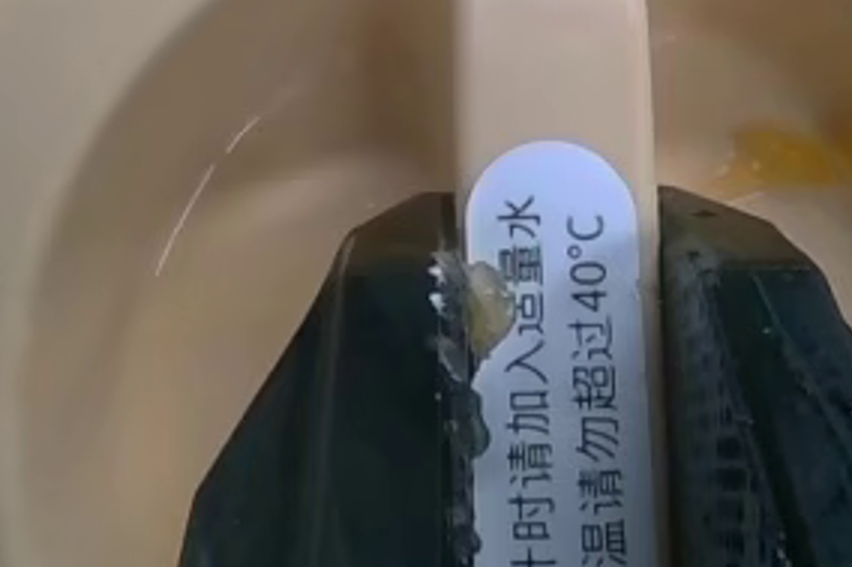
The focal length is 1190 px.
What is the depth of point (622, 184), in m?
0.094
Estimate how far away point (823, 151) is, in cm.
11.8
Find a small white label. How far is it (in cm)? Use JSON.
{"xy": [565, 475], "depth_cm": 8.3}
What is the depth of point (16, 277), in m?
0.095
